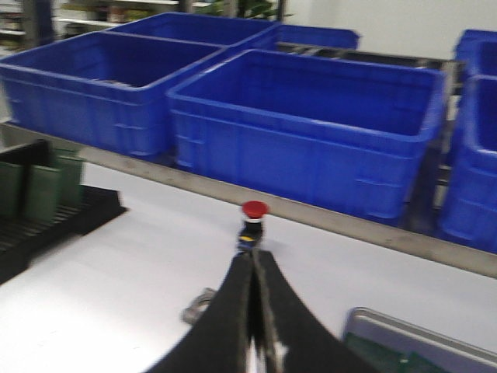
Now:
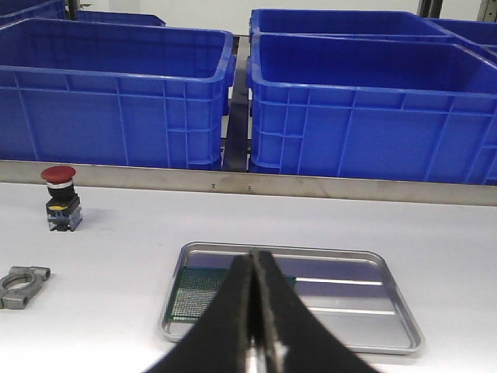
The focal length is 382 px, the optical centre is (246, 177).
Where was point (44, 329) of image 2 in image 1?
hidden
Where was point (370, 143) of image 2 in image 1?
out of view
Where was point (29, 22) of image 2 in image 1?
[250, 54]
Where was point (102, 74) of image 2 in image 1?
[305, 120]
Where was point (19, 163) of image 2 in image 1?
[221, 181]
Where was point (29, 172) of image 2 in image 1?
[226, 192]
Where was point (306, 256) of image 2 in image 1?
[491, 364]
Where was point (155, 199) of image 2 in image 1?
[329, 242]
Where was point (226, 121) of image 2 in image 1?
hidden
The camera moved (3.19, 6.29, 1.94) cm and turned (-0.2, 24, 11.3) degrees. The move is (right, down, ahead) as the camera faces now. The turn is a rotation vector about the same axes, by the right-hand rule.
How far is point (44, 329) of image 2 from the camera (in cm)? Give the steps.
Same point in image 1: hidden, so can't triangulate
Depth ≈ 34.3 cm
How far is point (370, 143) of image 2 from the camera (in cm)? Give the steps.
Same point in image 1: out of view, so can't triangulate
Depth ≈ 57.7 cm
